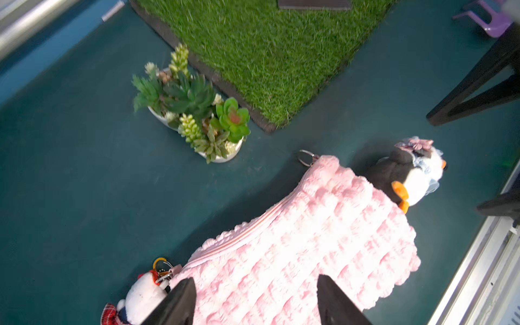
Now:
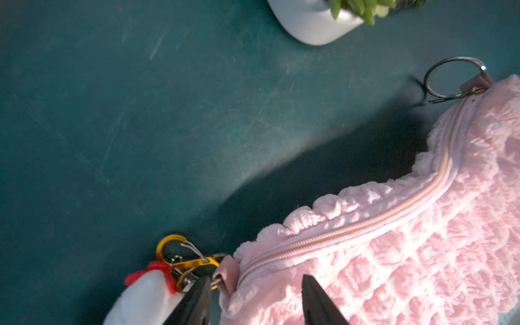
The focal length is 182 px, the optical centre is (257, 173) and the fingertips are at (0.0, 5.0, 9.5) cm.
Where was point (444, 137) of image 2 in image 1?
[293, 192]
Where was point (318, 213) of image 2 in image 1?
[214, 239]
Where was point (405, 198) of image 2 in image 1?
[247, 227]
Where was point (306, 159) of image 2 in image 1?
[229, 213]
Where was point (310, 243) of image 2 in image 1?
[207, 253]
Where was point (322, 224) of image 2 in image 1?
[215, 244]
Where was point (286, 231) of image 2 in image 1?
[201, 249]
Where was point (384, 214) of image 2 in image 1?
[238, 236]
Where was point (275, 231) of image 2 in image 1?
[197, 250]
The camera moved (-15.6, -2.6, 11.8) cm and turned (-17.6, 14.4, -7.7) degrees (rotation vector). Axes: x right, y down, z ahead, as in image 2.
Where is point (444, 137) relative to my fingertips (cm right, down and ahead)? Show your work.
In image 1: (293, 192)
Lens distortion: small
Corrected for the turn = (293, 192) rotated by (17.6, -14.4, 7.7) degrees = (248, 137)
Disparity in x = 248 - 444 = -196 px
Pixels from centre = 248 - 257 = -9 px
Depth = (focal length × move right - pixels from centre × move ahead) / disparity = (182 × (-15.6) - (-9) × 11.8) / (-196) = (-2839.2 - (-106.2)) / (-196) = -2733 / (-196) = 13.9 cm
Right of the camera ≈ 14.3 cm
Down from the camera ≈ -2.6 cm
From the fingertips = (right, down, depth) - fingertips = (14.3, -2.6, 13.9) - (0.0, 5.0, 9.5) = (14.3, -7.6, 4.4) cm
Is that point where the fingertips would close? no
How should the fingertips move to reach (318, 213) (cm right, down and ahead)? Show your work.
In image 1: (214, 239)
Lens distortion: small
Corrected for the turn = (214, 239) rotated by (17.6, -14.4, 7.7) degrees = (160, 174)
Disparity in x = 160 - 318 = -158 px
Pixels from centre = 160 - 257 = -97 px
Depth = (focal length × move right - pixels from centre × move ahead) / disparity = (182 × (-15.6) - (-97) × 11.8) / (-158) = (-2839.2 - (-1144.6)) / (-158) = -1694.6 / (-158) = 10.7 cm
Right of the camera ≈ 3.6 cm
Down from the camera ≈ 2.2 cm
From the fingertips = (right, down, depth) - fingertips = (3.6, 2.2, 10.7) - (0.0, 5.0, 9.5) = (3.6, -2.8, 1.2) cm
Is that point where the fingertips would close? no
